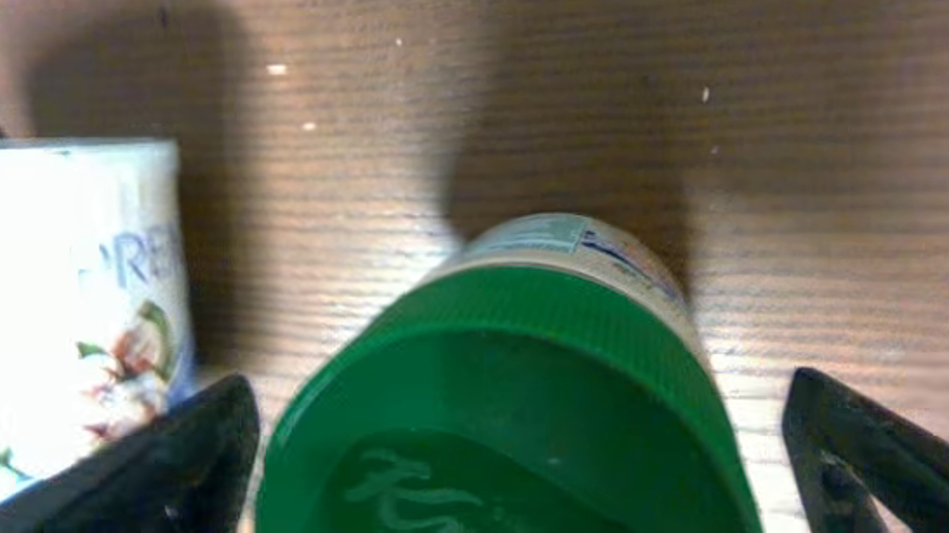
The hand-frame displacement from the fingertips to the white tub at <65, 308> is nine centimetres to the left, one centimetre up and two centimetres forward.
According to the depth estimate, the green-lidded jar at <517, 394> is six centimetres from the camera.
